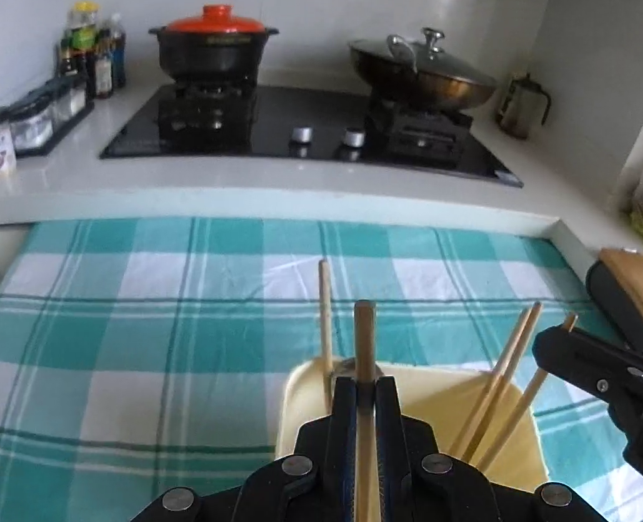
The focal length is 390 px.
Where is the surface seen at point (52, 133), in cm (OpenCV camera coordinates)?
(-50.8, -24.7, 56.7)

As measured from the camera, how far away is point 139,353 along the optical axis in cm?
35.0

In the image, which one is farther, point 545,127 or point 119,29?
point 545,127

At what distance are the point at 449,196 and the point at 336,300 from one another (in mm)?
267

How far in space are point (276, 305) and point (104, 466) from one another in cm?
25.2

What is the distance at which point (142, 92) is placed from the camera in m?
0.80

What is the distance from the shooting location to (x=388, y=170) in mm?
607

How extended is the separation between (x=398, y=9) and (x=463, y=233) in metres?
0.68

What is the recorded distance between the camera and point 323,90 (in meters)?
0.98

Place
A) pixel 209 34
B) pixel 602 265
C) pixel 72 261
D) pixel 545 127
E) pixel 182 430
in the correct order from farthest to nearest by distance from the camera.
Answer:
1. pixel 545 127
2. pixel 209 34
3. pixel 602 265
4. pixel 72 261
5. pixel 182 430

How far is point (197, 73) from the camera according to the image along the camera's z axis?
62.2 cm

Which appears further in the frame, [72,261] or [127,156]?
[127,156]

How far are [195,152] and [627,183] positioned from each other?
2.891 feet

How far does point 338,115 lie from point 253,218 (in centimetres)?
37.8

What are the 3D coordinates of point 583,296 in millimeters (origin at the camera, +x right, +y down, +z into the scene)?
(423, 51, 521)

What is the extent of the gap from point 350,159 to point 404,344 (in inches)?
12.90

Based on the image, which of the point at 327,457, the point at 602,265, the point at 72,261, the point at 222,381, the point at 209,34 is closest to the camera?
the point at 327,457

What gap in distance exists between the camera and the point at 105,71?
73.7 centimetres

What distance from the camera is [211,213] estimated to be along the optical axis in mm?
515

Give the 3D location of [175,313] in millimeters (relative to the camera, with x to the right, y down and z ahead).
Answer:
(-160, 54, 399)

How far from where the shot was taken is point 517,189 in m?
0.65

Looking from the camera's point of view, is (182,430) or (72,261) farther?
(72,261)

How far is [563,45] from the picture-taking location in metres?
0.78
